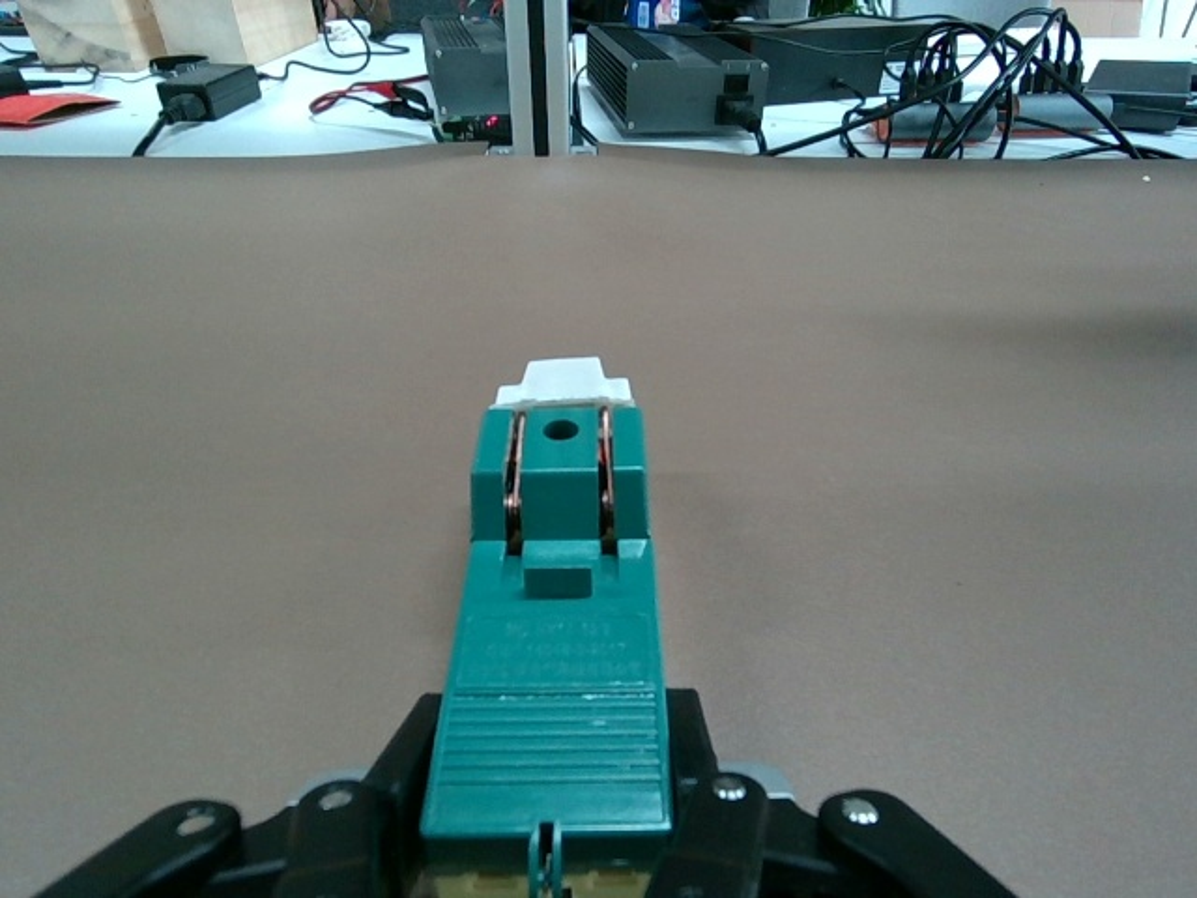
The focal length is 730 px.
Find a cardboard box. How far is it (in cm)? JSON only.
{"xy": [255, 32], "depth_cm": 83.8}
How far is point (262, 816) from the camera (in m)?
0.150
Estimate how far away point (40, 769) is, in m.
0.158
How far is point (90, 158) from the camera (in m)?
0.530
